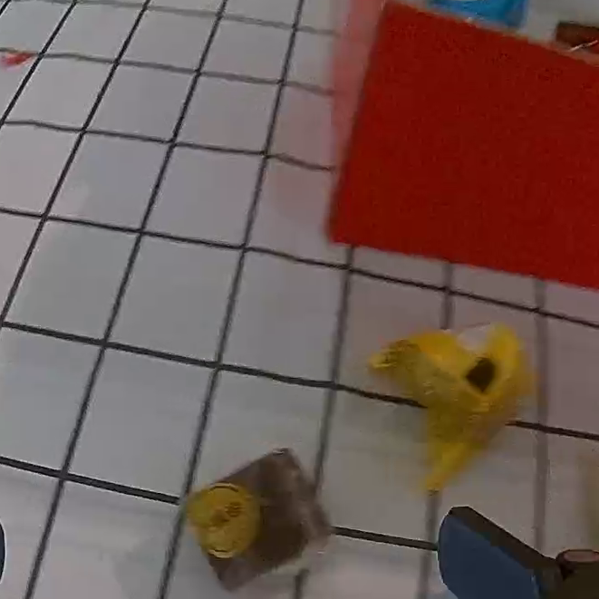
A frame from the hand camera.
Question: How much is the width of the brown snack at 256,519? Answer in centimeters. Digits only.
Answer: 3.3

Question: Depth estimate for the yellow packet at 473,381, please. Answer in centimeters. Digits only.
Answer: 18.1

